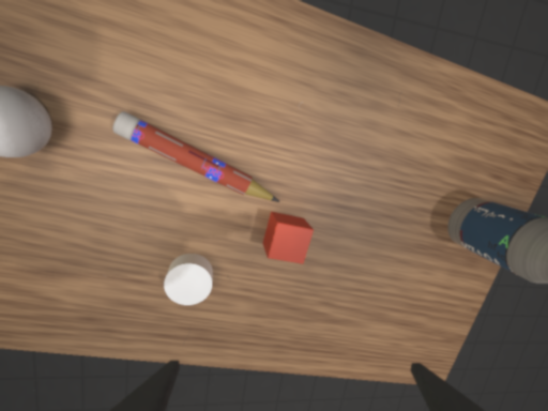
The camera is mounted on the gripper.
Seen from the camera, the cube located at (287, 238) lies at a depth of 22 centimeters.
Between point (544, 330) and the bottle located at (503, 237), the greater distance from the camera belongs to point (544, 330).
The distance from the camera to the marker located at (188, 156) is 21 centimeters.
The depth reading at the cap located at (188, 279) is 23 centimeters.
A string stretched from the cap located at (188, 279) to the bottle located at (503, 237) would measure 24 centimeters.
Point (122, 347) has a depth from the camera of 25 centimeters.
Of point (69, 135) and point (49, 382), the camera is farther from point (49, 382).
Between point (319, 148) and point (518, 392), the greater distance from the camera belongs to point (518, 392).
